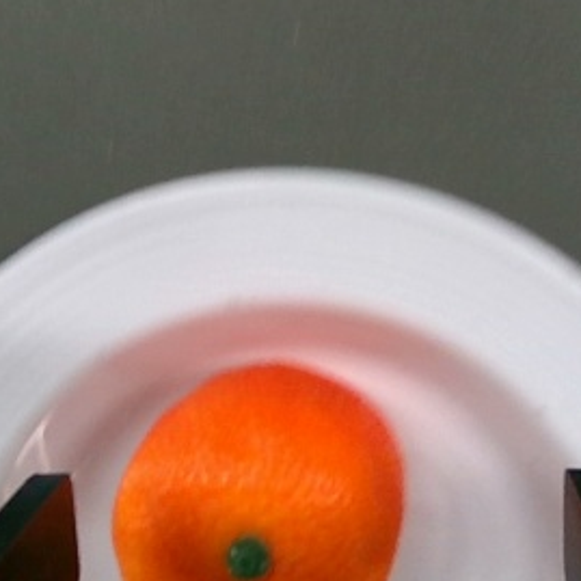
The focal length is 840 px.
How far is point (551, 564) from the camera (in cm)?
20.6
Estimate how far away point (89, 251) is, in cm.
19.5
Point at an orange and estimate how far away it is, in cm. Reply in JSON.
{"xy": [255, 525], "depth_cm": 16.6}
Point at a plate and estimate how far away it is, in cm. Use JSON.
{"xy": [510, 372], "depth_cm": 19.4}
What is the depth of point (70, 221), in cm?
22.8
